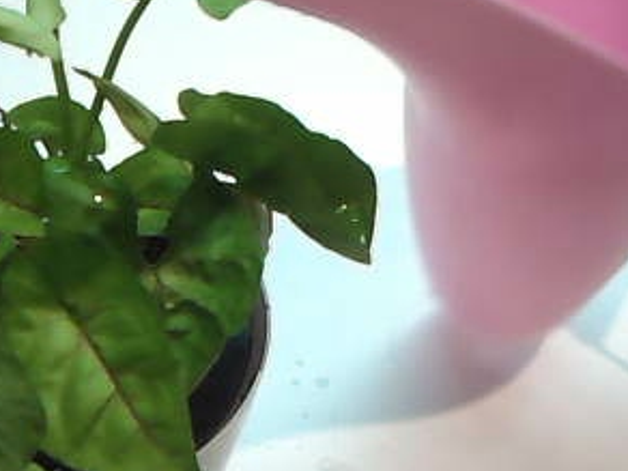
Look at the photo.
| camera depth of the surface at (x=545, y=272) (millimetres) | 408 |
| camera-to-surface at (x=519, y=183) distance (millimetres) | 363 |
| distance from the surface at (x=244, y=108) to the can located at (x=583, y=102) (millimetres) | 121 |
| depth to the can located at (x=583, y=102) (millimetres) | 321 |
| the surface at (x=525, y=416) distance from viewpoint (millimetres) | 484 |
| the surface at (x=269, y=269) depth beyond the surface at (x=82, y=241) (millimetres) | 285 |
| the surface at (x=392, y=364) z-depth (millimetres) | 494 |
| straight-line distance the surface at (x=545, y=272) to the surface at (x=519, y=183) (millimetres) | 59 |
